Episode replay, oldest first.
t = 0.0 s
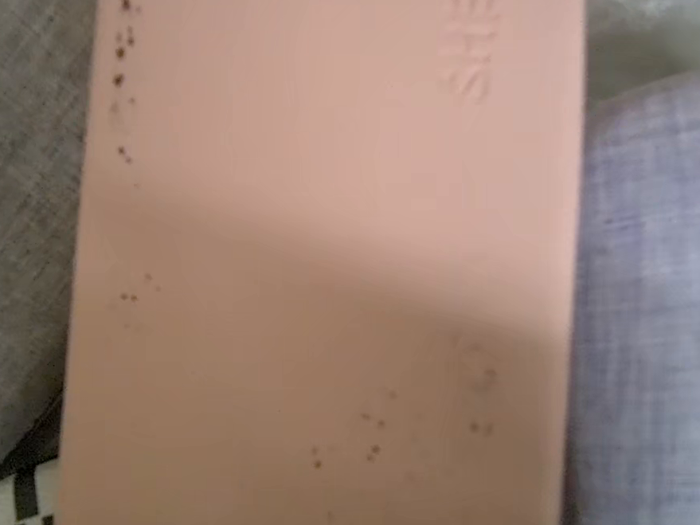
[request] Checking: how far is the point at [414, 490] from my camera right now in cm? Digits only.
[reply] 6.7
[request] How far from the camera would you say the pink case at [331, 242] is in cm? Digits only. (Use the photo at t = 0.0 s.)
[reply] 7.0
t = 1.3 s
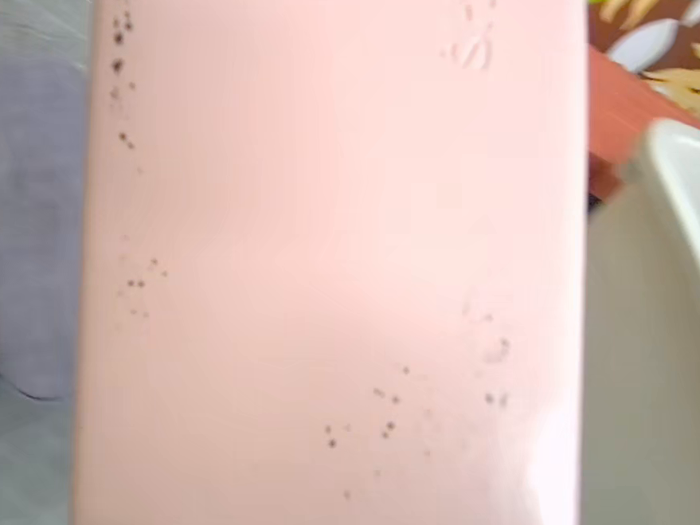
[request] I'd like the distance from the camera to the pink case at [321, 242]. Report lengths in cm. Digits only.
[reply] 6.7
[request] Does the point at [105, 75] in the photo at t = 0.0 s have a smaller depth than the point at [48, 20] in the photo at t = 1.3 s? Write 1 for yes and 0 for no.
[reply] 1
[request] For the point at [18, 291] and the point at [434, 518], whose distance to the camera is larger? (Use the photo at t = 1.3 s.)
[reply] point at [18, 291]
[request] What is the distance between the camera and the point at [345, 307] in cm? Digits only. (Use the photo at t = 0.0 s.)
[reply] 6.9
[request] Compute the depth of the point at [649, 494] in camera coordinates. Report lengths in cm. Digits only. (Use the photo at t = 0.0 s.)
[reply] 8.5
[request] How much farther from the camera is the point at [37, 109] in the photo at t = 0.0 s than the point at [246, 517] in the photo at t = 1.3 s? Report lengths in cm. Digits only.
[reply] 3.6
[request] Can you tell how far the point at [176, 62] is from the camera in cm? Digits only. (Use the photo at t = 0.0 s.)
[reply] 7.4
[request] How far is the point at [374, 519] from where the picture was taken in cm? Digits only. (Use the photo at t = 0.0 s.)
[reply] 6.6
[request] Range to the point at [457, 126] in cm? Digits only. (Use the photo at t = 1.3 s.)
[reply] 7.0
